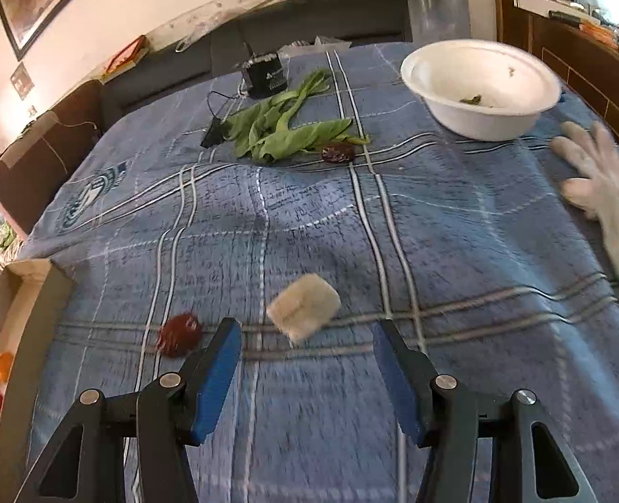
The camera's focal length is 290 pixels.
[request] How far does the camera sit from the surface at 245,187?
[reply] about 0.211 m
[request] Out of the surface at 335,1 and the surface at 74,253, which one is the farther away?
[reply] the surface at 335,1
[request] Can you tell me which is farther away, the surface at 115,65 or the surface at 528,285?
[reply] the surface at 115,65
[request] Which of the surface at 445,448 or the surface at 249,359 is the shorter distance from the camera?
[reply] the surface at 445,448
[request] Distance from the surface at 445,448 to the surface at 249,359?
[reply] about 0.114 m
